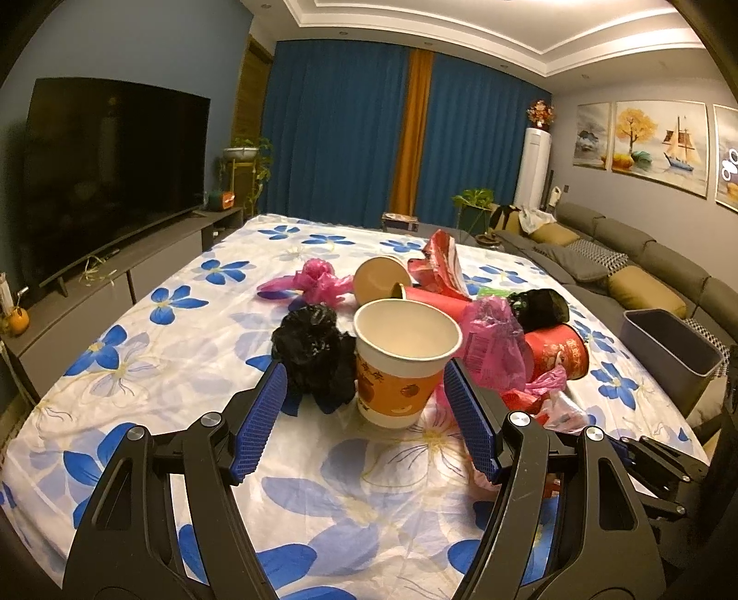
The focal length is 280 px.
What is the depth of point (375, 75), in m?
2.508
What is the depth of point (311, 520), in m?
0.120
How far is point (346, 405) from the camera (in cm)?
20.9
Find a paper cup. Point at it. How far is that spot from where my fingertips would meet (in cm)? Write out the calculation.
Where the fingertips would meet: at (365, 367), depth ≈ 13.1 cm
Paper cup: at (401, 364), depth ≈ 15.4 cm
Ahead = object depth - fingertip depth = 15.4 - 13.1 = 2.3 cm
Right of the fingertips ≈ 2.0 cm
Down from the fingertips ≈ 0.5 cm
Straight-line distance = √(ahead² + right² + down²) = √(2.3² + 2.0² + 0.5²) = 3.1 cm
